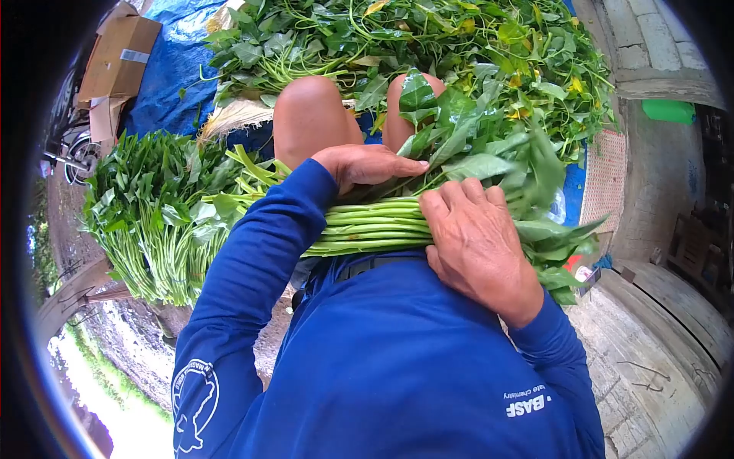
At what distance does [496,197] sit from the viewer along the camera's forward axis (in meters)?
0.25

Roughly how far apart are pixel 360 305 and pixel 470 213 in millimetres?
158

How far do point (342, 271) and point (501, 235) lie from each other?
0.22m

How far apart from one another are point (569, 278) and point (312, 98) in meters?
0.41

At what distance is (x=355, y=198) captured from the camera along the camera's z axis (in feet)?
1.12

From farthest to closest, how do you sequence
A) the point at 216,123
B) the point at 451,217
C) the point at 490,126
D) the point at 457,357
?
the point at 216,123 > the point at 490,126 > the point at 451,217 > the point at 457,357

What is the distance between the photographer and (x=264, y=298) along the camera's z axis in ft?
0.77

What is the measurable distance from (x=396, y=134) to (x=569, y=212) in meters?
0.82

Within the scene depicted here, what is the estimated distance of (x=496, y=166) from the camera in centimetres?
27.6

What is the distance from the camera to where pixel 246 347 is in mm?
211

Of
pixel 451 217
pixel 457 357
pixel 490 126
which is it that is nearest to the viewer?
pixel 457 357

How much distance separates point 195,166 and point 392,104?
48.5 cm

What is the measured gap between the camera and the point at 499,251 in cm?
21.5

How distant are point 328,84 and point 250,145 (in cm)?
49.4

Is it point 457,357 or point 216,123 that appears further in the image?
point 216,123

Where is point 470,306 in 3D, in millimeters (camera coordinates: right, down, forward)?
(98, 83, 261)

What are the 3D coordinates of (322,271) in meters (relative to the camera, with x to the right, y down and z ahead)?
(-0.110, 0.057, 0.377)

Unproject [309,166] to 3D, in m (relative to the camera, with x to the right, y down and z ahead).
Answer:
(-0.091, -0.081, 0.251)

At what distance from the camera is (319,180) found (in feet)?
0.84

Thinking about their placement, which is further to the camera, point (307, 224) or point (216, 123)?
point (216, 123)

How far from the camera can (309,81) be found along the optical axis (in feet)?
0.92

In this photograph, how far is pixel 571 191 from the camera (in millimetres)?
712

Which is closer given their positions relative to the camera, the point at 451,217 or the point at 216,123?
the point at 451,217
